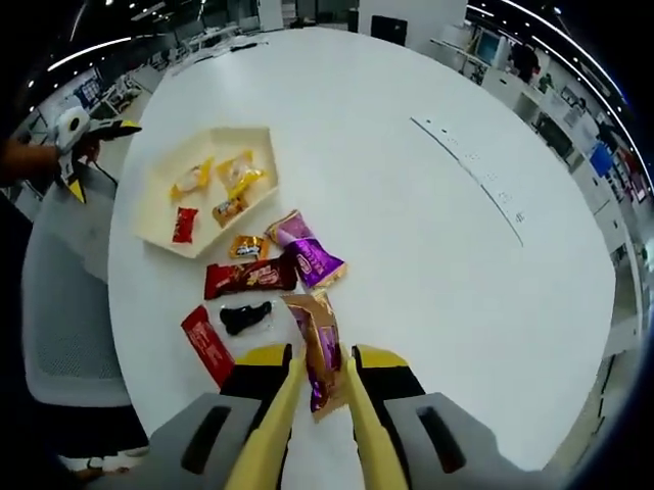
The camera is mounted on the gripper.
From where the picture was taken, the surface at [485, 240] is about 21.8 cm away.
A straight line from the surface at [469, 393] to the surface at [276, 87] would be 62.8 cm long.
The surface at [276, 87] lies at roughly 38.3 cm from the camera.
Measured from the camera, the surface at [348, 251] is 21.5 cm away.
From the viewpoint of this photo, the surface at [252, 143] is 27.0 cm away.
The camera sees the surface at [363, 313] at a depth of 18.9 cm.
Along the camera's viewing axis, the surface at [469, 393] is 14.8 cm out.
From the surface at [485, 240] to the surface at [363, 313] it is 18.7 cm.
